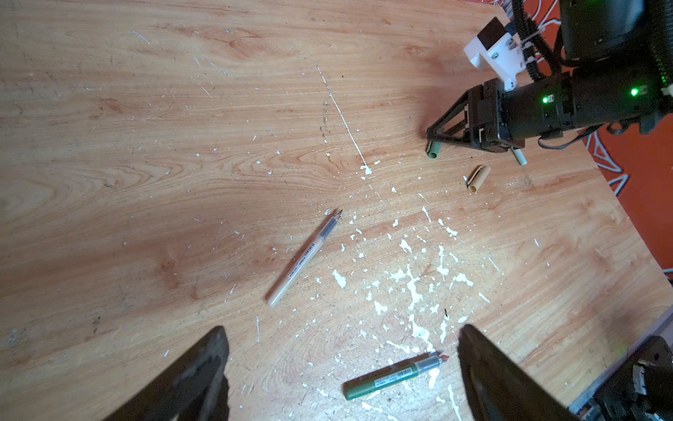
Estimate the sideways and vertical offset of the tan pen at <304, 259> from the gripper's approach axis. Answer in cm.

3.8 centimetres left, 7.7 centimetres down

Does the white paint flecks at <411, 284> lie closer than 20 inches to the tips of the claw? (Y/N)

Y

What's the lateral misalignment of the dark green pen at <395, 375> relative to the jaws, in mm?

56 millimetres right

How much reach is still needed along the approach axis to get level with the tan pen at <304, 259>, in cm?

14.0 centimetres

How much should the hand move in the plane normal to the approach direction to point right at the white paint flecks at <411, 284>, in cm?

8.8 centimetres right, 12.8 centimetres down

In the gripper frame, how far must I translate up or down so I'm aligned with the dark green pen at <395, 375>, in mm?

170 millimetres down

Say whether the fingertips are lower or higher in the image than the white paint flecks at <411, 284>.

lower

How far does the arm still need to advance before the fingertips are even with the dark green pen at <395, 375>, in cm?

8.0 centimetres

